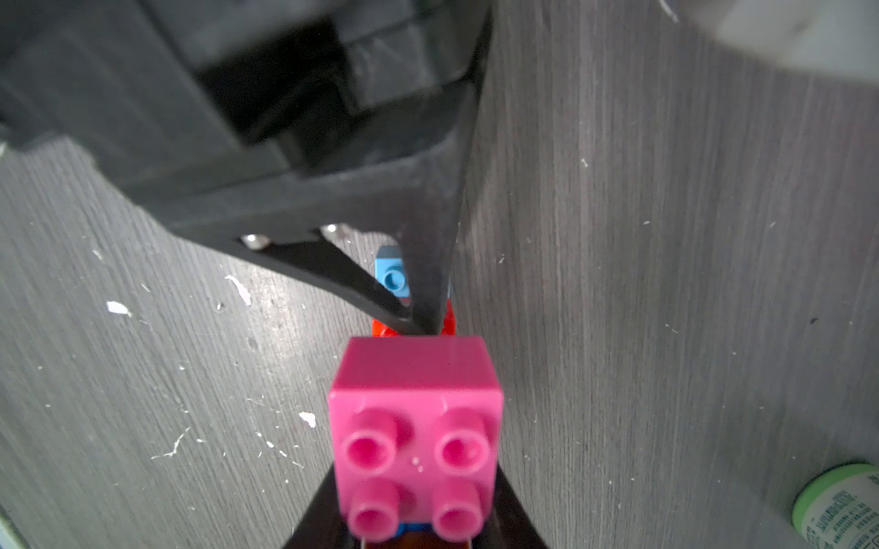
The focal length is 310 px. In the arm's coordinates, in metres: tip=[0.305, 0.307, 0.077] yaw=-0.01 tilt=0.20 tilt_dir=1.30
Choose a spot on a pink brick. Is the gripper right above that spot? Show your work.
Pink brick: at (416, 397)
Where the gripper would land: (422, 345)
Gap right in the picture ≈ -0.004 m
Gap up in the picture ≈ 0.041 m (as if seen from straight overhead; perspective puts the point's pixel below the landing spot)
Picture right, in the arm's axes = (cos(yaw), sin(yaw)) = (cos(-0.01), sin(-0.01)) = (1.000, -0.010)
Picture up, in the arm's axes = (-sin(yaw), cos(yaw)) = (0.010, 1.000)
Move = gap right · picture right + gap up · picture up = -0.004 · (1.000, -0.010) + 0.041 · (0.010, 1.000) = (-0.004, 0.041) m
New position = tip + move = (0.305, 0.307) + (-0.004, 0.041) = (0.301, 0.348) m
Length of the move = √((-0.004)² + 0.041²) = 0.041 m
Lined up (within 0.02 m)? 0.041 ≥ 0.02, so no
